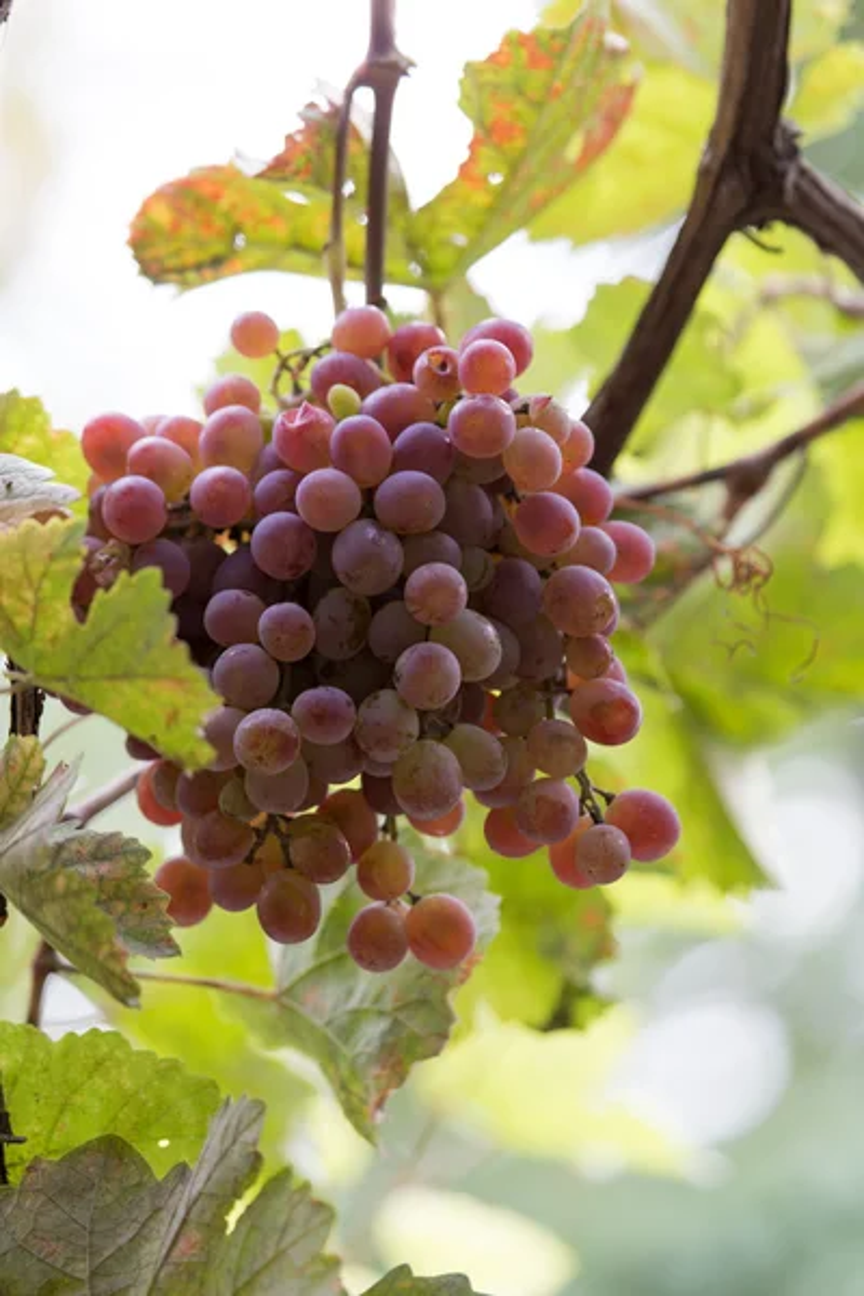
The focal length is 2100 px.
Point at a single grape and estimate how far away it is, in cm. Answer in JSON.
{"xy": [646, 824], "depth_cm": 49.1}
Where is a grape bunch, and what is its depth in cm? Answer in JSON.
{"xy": [379, 625], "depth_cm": 46.6}
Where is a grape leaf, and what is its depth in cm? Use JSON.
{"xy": [266, 212], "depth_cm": 61.7}
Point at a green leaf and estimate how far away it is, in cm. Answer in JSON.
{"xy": [368, 1001], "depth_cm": 56.0}
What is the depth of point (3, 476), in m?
0.45
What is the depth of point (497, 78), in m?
0.59
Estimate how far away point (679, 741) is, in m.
0.81
